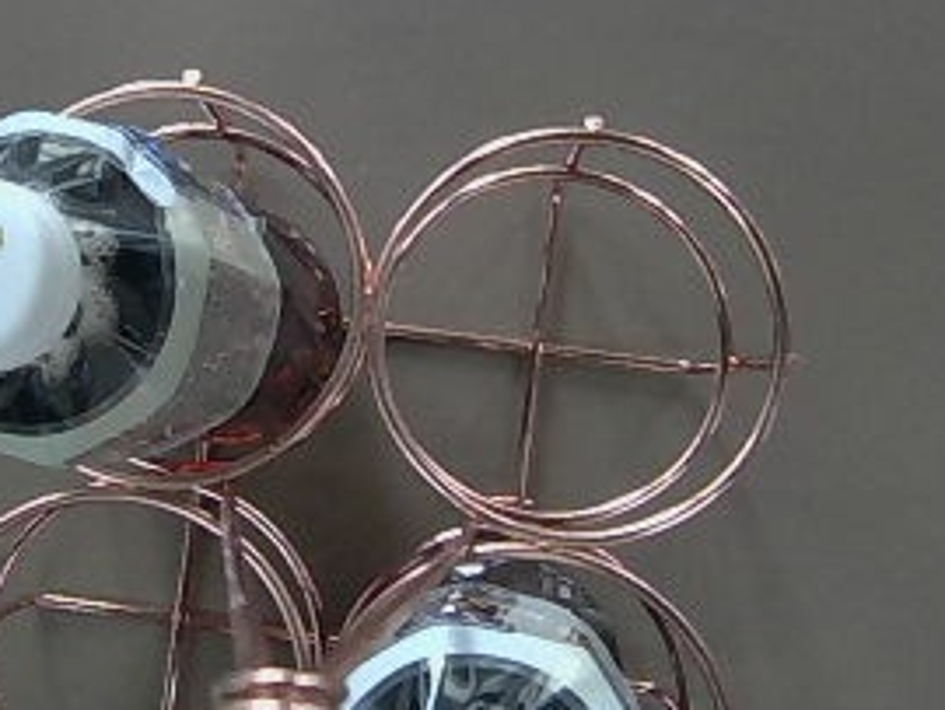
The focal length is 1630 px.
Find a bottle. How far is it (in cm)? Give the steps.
Pixel: (85, 302)
Edge pixels: (2, 449), (187, 164)
Size in pixels = √((187 - 2)² + (449 - 164)²) = 340 px
True size ≈ 6.2 cm
Depth = focal length · true size / size in pixels = 1630 · 6.2 / 340 = 29.7 cm
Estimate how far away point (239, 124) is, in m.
0.462
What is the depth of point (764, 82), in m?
0.451
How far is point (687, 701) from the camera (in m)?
0.438
